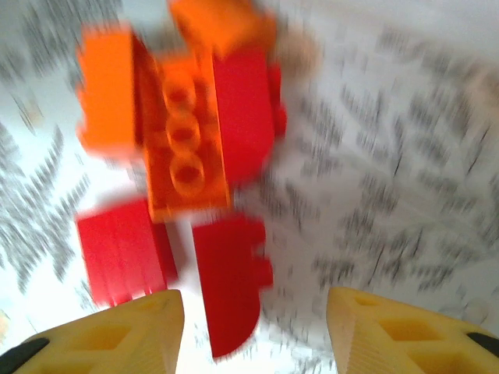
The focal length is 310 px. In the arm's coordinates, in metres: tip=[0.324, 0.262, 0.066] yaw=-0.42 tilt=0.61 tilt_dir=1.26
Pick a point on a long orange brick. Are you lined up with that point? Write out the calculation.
Long orange brick: at (183, 148)
Where the gripper would land if lowered vertically: (257, 297)
Offset right in the image ≈ -0.028 m
Offset up in the image ≈ 0.054 m
Image right, in the arm's axes = (cos(yaw), sin(yaw)) = (cos(-0.42), sin(-0.42)) = (0.913, -0.408)
Image up, in the arm's axes = (-sin(yaw), cos(yaw)) = (0.408, 0.913)
Move = offset right * image right + offset up * image up = -0.028 * (0.913, -0.408) + 0.054 * (0.408, 0.913) = (-0.004, 0.061) m
Goal = tip + move = (0.324, 0.262) + (-0.004, 0.061) = (0.320, 0.323) m
Length of the move = sqrt((-0.004)^2 + 0.061^2) = 0.061 m
Lined up (within 0.02 m)? 0.061 >= 0.02, so no
